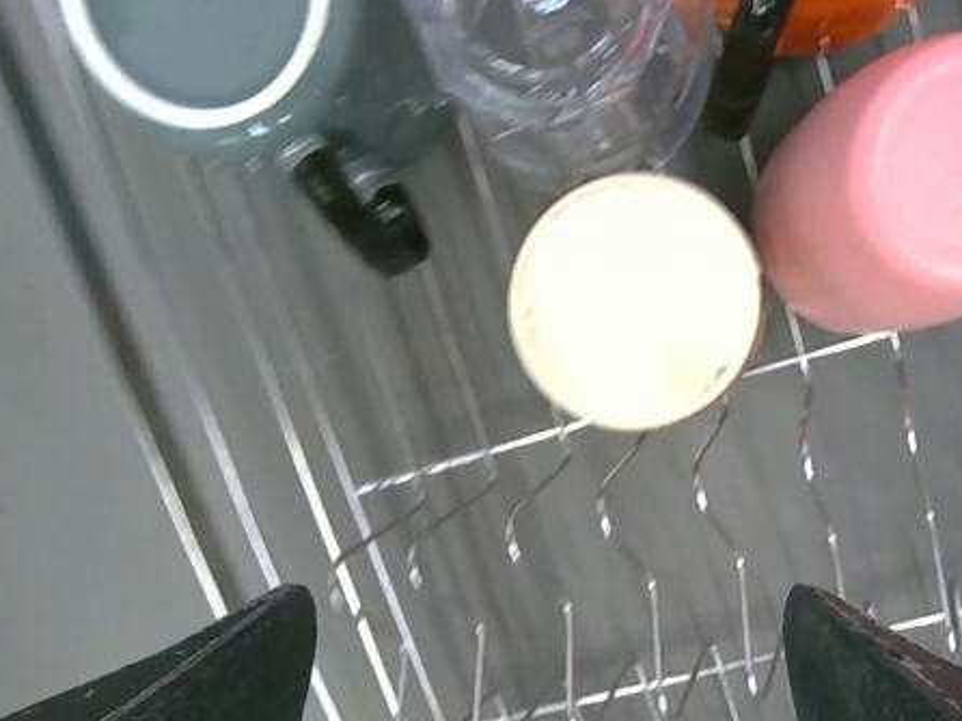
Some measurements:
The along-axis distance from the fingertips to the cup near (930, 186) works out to 8.4 cm.
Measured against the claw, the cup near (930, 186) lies right.
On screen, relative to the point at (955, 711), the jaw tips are higher.
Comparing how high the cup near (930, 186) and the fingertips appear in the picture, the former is higher.
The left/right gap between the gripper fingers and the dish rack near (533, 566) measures 1.1 cm left.
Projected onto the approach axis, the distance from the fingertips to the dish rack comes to 12.3 cm.
